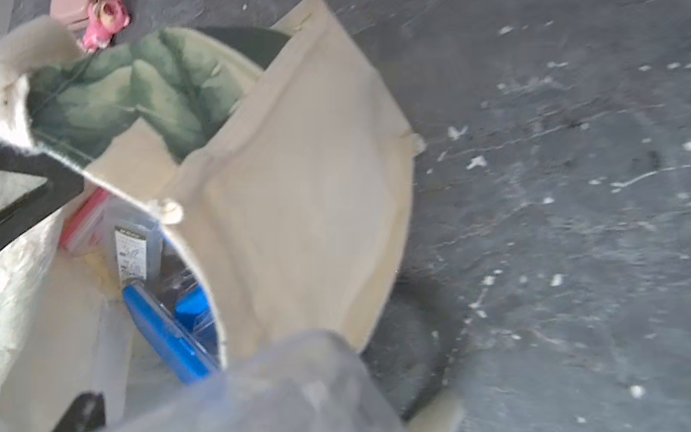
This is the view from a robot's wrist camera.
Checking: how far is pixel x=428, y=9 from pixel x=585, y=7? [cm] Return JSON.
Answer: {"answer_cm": 10.0}
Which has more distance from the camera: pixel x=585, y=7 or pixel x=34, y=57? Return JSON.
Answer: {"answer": "pixel x=585, y=7"}
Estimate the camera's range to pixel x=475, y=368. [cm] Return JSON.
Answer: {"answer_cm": 36.9}
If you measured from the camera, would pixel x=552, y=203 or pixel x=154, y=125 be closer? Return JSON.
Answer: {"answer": "pixel x=154, y=125"}
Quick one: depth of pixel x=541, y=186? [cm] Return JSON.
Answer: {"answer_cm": 36.5}
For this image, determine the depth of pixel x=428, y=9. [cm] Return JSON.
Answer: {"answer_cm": 39.9}
